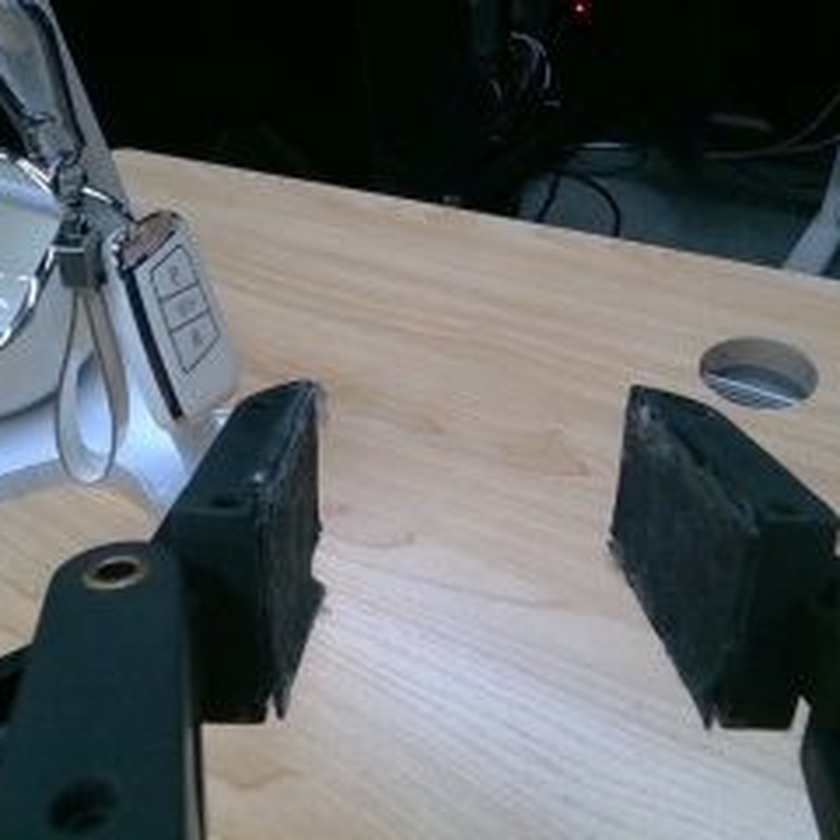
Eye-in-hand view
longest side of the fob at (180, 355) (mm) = 64
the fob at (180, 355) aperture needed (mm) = 34
